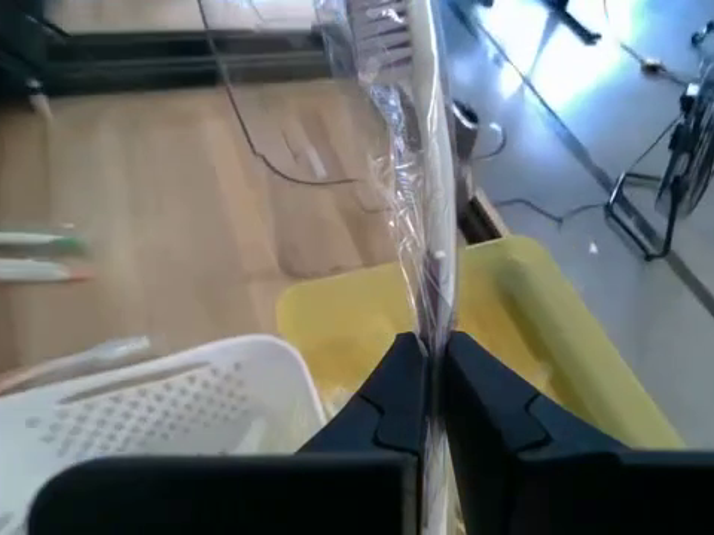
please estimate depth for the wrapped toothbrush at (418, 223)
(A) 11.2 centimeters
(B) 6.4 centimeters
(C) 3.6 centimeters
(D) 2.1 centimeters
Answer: A
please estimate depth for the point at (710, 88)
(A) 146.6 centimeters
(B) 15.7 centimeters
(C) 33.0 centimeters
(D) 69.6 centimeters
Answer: A
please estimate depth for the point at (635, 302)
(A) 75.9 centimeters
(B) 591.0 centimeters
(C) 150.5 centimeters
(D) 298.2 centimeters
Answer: C
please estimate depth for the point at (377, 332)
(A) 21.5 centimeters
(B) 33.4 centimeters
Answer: B
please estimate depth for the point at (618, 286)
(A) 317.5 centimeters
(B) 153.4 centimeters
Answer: B
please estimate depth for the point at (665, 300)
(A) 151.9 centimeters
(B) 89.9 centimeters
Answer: A
